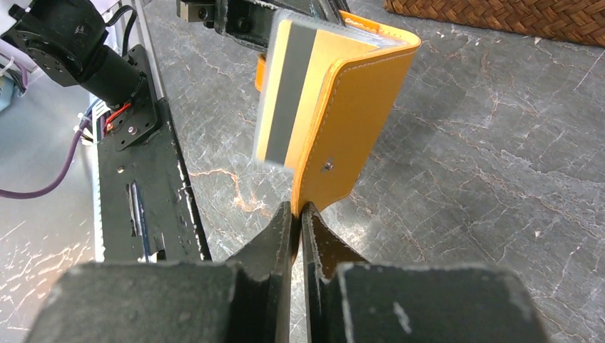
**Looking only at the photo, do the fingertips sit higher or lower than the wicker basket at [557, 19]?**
lower

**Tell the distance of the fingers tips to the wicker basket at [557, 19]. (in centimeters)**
24.0cm

